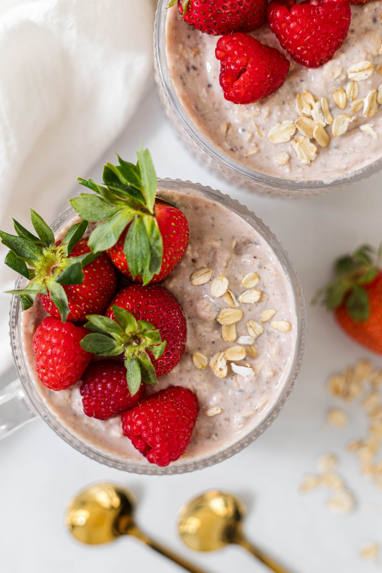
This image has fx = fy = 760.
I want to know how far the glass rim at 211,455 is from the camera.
24.4 centimetres
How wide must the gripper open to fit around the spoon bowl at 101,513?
2.3 centimetres
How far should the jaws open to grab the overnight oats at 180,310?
8.6 centimetres
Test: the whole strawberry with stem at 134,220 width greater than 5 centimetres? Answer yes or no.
no
